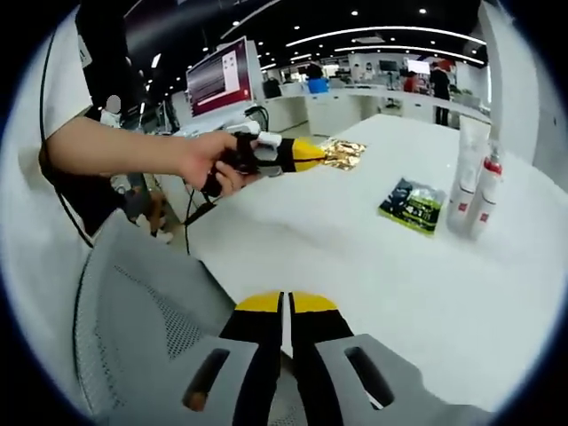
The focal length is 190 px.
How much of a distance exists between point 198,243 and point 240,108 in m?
0.39

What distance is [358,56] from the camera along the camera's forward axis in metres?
3.75

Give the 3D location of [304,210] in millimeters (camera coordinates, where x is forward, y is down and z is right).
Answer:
(356, 2, 36)

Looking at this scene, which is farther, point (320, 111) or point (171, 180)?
point (320, 111)

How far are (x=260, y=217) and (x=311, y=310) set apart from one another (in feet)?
0.95

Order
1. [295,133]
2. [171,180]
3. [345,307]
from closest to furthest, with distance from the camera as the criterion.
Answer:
[345,307]
[171,180]
[295,133]

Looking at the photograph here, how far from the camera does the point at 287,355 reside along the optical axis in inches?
6.46

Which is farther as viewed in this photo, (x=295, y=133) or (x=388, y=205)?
(x=295, y=133)

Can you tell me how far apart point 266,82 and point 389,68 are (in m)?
3.59

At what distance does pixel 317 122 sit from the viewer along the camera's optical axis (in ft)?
8.99

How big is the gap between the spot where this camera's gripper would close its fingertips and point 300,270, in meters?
0.13

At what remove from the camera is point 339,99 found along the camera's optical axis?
225.4cm

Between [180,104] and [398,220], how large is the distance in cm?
519.1

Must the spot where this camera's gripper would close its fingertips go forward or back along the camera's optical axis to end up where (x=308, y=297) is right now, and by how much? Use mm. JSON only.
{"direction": "back", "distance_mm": 31}

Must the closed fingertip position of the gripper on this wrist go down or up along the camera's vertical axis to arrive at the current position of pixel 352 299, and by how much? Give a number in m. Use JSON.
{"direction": "down", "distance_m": 0.056}

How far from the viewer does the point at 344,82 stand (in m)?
4.02

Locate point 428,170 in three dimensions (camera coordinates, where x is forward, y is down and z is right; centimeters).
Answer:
(37.8, -10.1, 37.1)

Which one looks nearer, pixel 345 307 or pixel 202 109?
pixel 345 307

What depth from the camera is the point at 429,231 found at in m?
0.24

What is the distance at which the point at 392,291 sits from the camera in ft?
0.64

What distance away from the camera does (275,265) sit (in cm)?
27.0

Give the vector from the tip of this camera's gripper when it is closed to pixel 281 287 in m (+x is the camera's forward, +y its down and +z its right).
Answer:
(0.110, 0.050, -0.017)

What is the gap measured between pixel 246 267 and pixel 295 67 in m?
5.91

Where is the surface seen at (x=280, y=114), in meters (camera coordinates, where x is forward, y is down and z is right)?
(3.285, -1.819, -0.112)

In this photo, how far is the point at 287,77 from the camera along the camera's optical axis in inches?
179.12

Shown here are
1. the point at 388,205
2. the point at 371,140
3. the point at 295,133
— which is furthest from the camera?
the point at 295,133

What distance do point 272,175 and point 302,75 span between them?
5.67m
